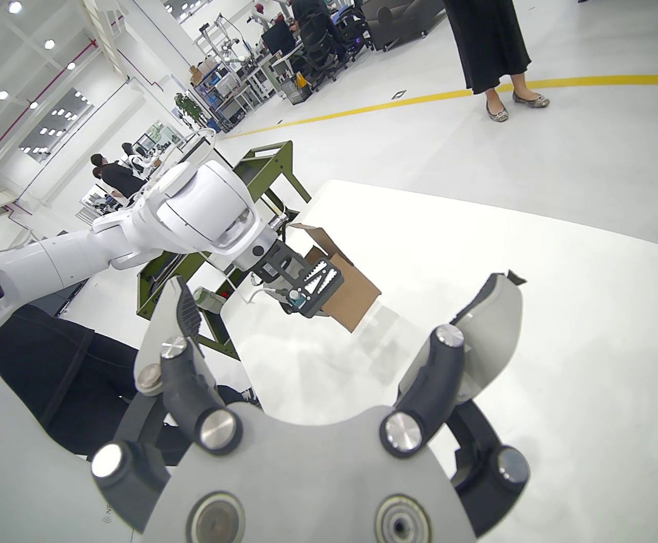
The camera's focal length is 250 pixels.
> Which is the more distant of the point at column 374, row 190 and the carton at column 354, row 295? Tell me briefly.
Probably the point at column 374, row 190.
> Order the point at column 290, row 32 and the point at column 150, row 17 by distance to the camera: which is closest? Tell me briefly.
The point at column 290, row 32 is closer to the camera.
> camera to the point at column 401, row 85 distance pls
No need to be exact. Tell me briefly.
The point at column 401, row 85 sits about 7 ft away.
